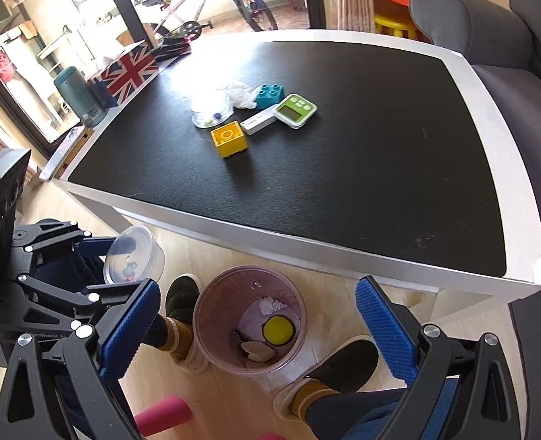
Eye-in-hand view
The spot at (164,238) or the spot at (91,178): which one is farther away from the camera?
The spot at (164,238)

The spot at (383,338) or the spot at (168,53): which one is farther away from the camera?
The spot at (168,53)

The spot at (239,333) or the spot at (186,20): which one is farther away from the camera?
The spot at (186,20)

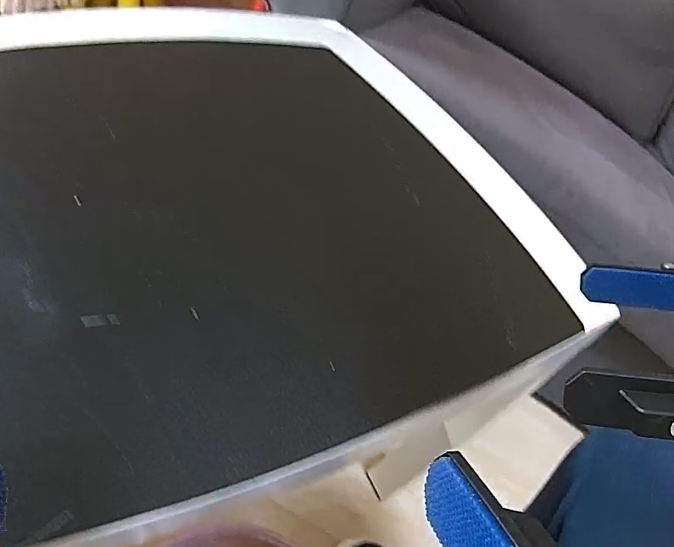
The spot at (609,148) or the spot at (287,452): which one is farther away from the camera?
The spot at (609,148)

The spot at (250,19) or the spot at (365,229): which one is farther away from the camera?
The spot at (250,19)

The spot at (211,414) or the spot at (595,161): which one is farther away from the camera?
The spot at (595,161)

